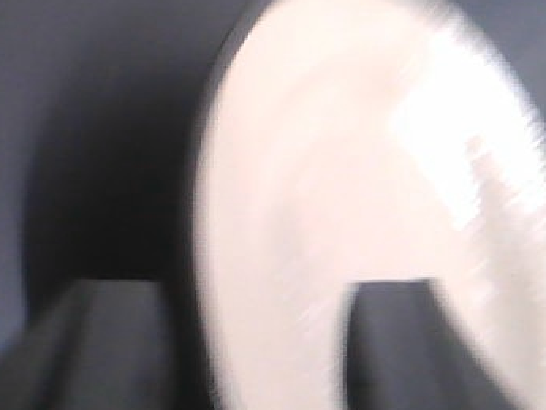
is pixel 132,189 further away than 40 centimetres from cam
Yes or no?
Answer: no
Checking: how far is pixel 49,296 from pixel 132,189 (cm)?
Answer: 5 centimetres
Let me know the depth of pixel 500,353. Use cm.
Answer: About 33 centimetres from the camera.
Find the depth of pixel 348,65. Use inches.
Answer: Its depth is about 12 inches.
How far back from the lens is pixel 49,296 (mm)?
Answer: Approximately 246 millimetres.
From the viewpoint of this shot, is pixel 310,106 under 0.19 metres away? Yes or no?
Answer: no
